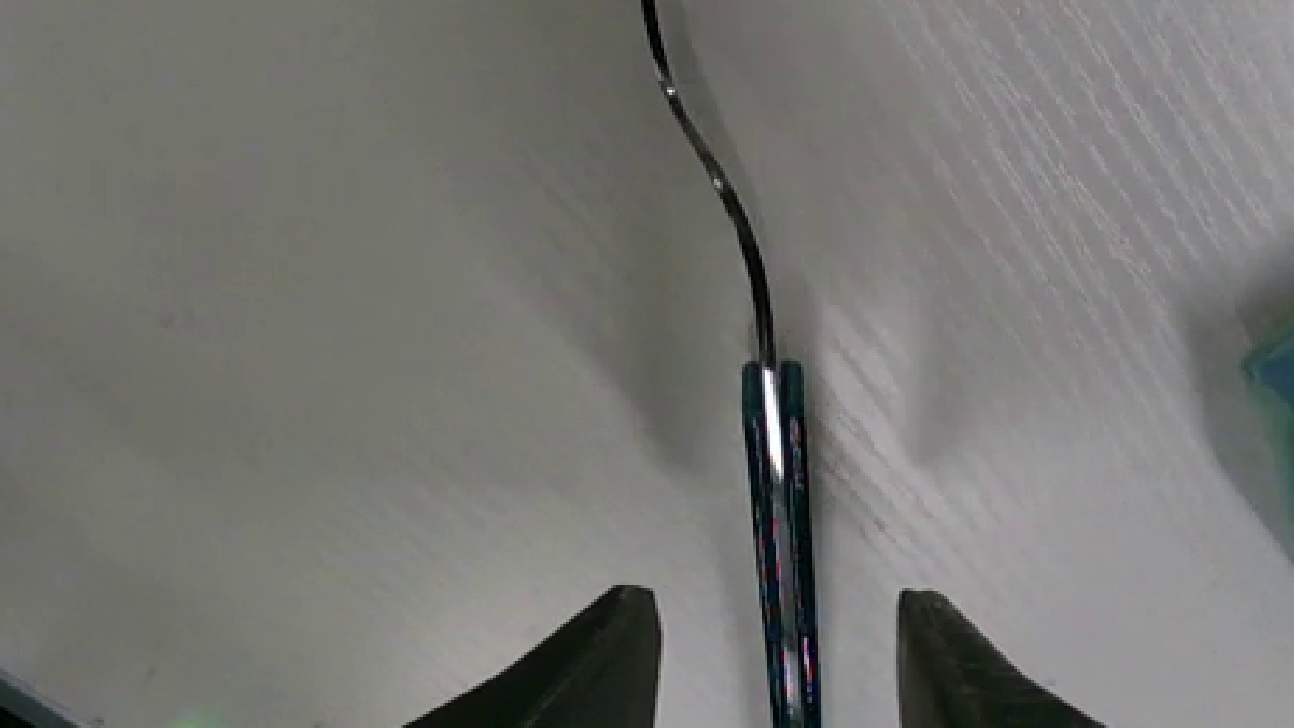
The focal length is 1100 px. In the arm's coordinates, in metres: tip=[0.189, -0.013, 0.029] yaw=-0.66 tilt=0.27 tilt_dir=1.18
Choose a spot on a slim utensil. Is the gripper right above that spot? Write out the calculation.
Slim utensil: pixel (791, 530)
Spot straight below the gripper: (777, 550)
Gap right in the image ≈ 0.002 m
Gap up in the image ≈ 0.003 m
Image right, in the arm's axes = (cos(yaw), sin(yaw)) = (cos(-0.66), sin(-0.66)) = (0.790, -0.613)
Image up, in the arm's axes = (-sin(yaw), cos(yaw)) = (0.613, 0.790)
Move = gap right * image right + gap up * image up = 0.002 * (0.790, -0.613) + 0.003 * (0.613, 0.790) = (0.003, 0.001) m
New position = tip + move = (0.189, -0.013) + (0.003, 0.001) = (0.192, -0.012) m
Length of the move = sqrt(0.003^2 + 0.001^2) = 0.003 m
Lined up (within 0.02 m)? 0.003 < 0.02, so yes
